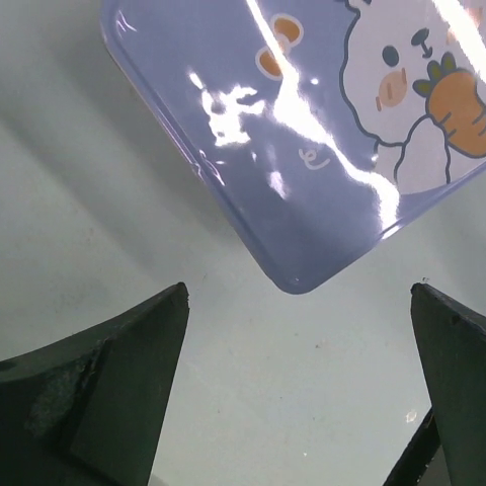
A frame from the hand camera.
**Can you confirm the rabbit-printed tin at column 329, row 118 lies to the right of the end effector?**
yep

**How far does the arm still need to advance before the fingertips are even with the rabbit-printed tin, in millimeters?**
Roughly 42 mm ahead of the tips.

